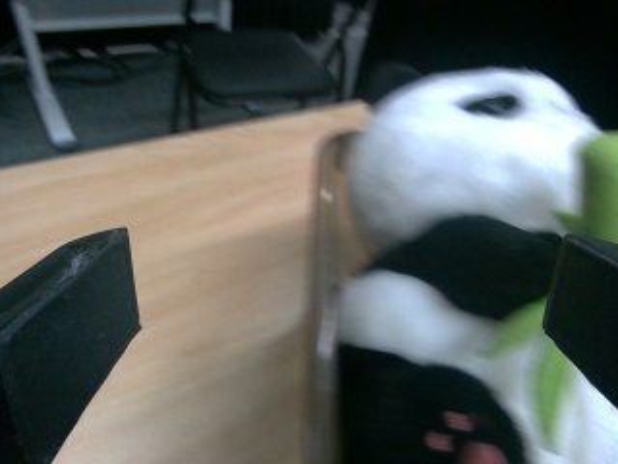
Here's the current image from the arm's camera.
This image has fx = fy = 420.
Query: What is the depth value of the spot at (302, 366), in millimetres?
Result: about 284 mm
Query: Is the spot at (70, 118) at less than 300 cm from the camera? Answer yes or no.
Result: yes
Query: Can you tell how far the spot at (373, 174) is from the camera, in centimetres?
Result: about 17.9 cm
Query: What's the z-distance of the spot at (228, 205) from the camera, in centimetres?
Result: about 38.9 cm
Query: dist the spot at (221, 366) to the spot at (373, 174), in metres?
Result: about 0.170 m
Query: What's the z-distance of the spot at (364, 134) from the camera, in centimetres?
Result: about 19.4 cm
